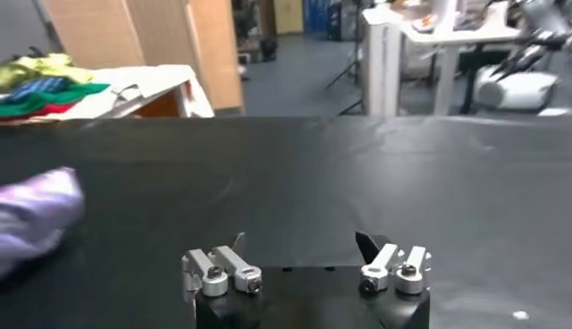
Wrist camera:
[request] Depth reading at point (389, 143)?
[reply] About 47.9 cm.
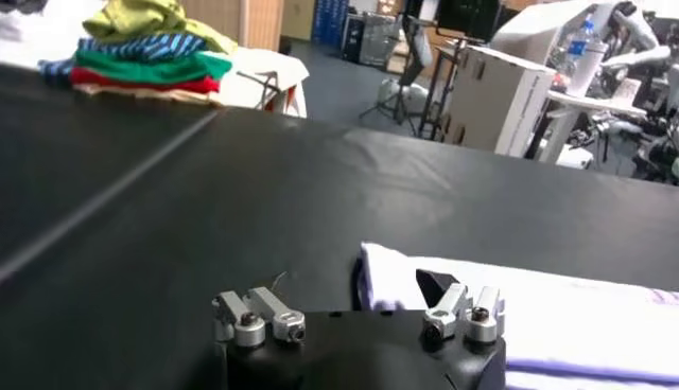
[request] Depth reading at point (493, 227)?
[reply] About 38.7 cm.
